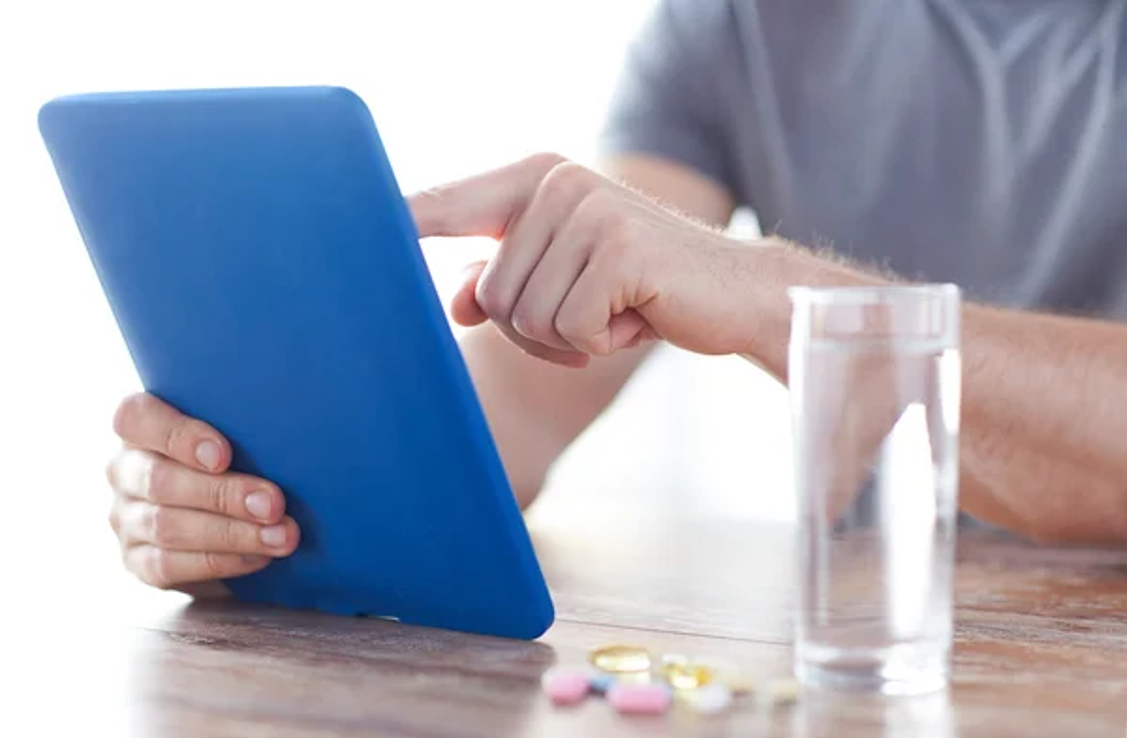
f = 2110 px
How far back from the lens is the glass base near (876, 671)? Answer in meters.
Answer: Approximately 0.694 m.
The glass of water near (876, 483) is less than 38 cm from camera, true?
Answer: No.
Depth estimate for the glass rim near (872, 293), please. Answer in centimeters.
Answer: Maybe 68.0 cm.
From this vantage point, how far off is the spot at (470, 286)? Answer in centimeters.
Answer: Roughly 85.6 cm from the viewpoint.
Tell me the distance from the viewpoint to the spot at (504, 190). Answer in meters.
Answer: It's roughly 0.847 m from the lens.
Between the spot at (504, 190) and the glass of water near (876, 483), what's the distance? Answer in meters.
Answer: Somewhere around 0.228 m.
